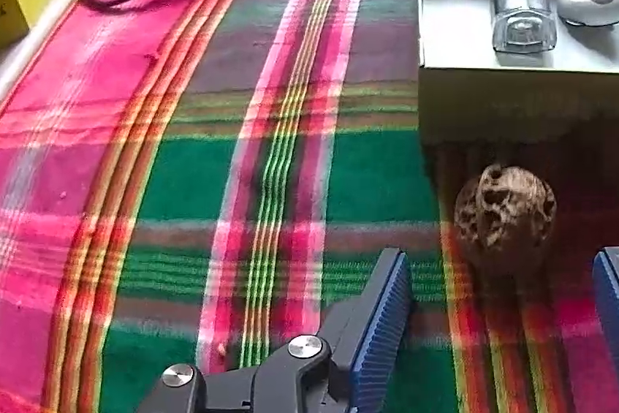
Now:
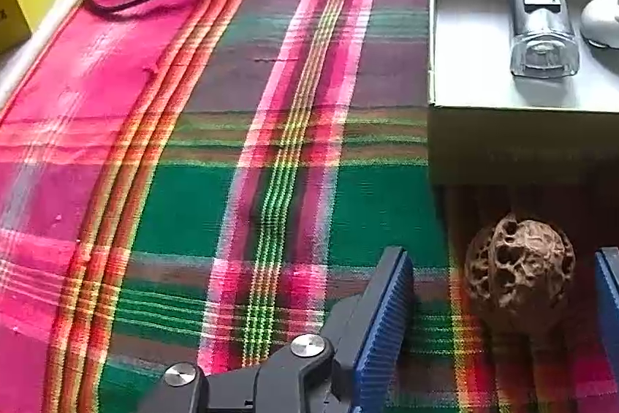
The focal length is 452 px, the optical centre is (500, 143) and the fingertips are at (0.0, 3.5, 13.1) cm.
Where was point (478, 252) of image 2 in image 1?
[466, 199]
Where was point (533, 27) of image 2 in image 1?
[513, 6]
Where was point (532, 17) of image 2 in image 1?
out of view
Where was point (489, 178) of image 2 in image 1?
[475, 135]
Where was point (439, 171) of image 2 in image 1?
[428, 131]
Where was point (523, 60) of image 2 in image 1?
[504, 37]
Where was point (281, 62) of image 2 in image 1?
[278, 45]
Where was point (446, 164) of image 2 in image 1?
[435, 125]
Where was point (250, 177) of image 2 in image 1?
[251, 146]
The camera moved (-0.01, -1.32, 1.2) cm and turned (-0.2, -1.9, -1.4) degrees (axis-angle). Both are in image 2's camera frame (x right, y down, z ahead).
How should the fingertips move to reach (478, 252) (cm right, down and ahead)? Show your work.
Same point in image 1: (466, 199)
Lens distortion: small
Without the rotation = (466, 199) rotated by (0.2, 1.9, 1.4) degrees = (480, 197)
Disparity in y = 197 - 252 = -55 px
Pixels from centre = 197 - 143 = 54 px
Depth = (focal length * move down - pixels from centre * move ahead) / disparity = (452 * (-1.32) - 54 * 1.2) / (-55) = (-596.64 - 64.8) / (-55) = -661.44 / (-55) = 12.0 cm
Right of the camera = (x - centre x) * depth / focal length = (478 - 500) * 12.0 / 452 = -0.6 cm
Down from the camera = (y - centre y) * depth / focal length = (252 - 143) * 12.0 / 452 = 2.9 cm
From the fingertips = (right, down, depth) - fingertips = (-0.6, 2.9, 12.0) - (0.0, 3.5, 13.1) = (-0.6, -0.6, -1.1) cm
Is that point where the fingertips would close? yes
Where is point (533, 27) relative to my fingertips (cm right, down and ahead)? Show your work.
Same point in image 1: (513, 6)
Lens distortion: too large to triangulate
Estimated depth: about 17.2 cm
Right of the camera = (x - centre x) * depth / focal length = (533 - 500) * 17.2 / 452 = 1.3 cm
Down from the camera = (y - centre y) * depth / focal length = (27 - 143) * 17.2 / 452 = -4.4 cm
From the fingertips = (right, down, depth) - fingertips = (1.3, -4.4, 17.2) - (0.0, 3.5, 13.1) = (1.3, -7.9, 4.1) cm
Is that point where the fingertips would close? no
